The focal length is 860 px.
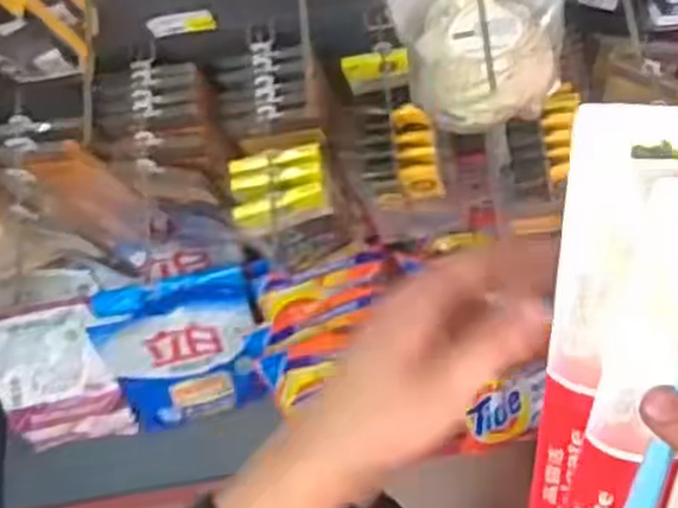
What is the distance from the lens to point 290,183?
0.890 meters

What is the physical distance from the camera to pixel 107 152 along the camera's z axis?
0.971m

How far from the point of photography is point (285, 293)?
1272mm

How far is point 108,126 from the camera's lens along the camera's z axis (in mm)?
954

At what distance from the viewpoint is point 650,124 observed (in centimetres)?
34.7

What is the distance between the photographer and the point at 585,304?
37.5cm

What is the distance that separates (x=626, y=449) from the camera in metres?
0.384

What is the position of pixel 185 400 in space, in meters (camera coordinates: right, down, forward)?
(-0.200, 0.199, 1.315)

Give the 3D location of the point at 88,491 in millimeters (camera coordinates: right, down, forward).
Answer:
(-341, 334, 1390)

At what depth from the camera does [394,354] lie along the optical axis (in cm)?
37.7

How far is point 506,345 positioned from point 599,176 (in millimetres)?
83

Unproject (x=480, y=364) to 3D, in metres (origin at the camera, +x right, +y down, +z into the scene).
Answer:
(0.062, 0.046, 0.370)

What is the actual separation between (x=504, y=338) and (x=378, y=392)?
0.188 feet

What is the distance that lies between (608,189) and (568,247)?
3.1cm

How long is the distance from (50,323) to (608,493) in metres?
1.050

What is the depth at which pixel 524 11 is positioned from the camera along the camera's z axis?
2.182 ft

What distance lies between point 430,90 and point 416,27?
5.8 cm
